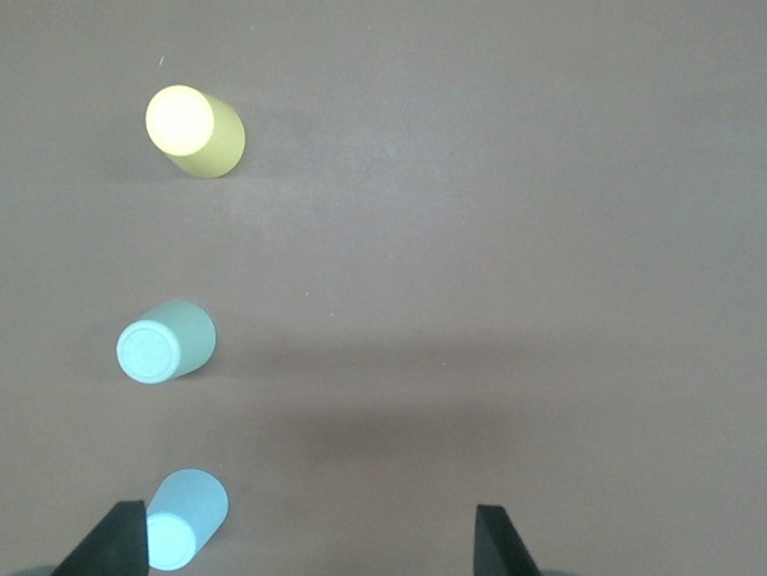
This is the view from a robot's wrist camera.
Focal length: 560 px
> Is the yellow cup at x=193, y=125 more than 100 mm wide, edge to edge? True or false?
false
